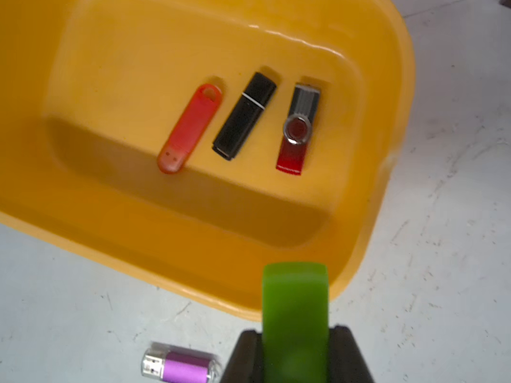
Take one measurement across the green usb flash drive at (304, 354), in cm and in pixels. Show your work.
Real span ≈ 1.6 cm
Edge pixels: (263, 354), (327, 354)
Span in pixels = 327 - 263 = 64 px
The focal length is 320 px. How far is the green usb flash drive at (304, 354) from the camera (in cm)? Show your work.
Distance = focal length × real span / span in pixels = 320 × 1.6 / 64 = 8.0 cm
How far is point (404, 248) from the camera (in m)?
0.21
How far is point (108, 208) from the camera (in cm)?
20.9
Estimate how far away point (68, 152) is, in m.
0.23
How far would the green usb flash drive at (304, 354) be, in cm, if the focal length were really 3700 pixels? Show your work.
Distance = focal length × real span / span in pixels = 3700 × 1.6 / 64 = 92.5 cm
